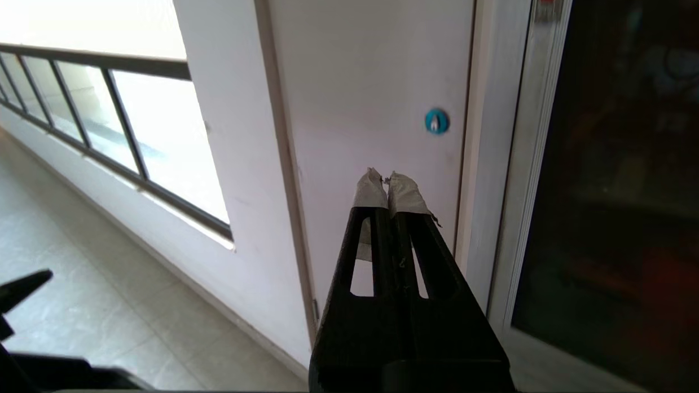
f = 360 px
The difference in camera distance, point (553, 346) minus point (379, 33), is -22.6 centimeters.
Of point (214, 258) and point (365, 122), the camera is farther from point (214, 258).
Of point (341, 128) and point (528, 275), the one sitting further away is point (341, 128).
